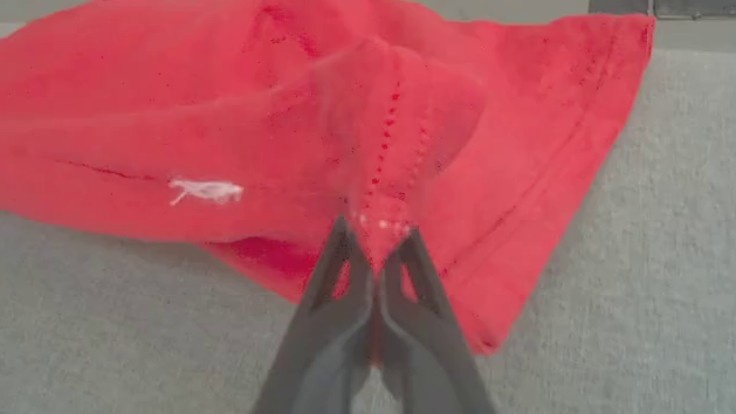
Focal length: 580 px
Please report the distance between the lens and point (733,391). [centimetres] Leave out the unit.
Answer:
19.5
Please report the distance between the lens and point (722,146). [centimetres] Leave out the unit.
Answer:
24.5
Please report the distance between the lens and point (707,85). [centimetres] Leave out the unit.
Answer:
26.6
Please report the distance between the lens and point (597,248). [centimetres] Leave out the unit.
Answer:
22.9
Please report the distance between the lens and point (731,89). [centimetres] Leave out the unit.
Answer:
26.3
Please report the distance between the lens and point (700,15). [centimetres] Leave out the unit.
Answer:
72.1
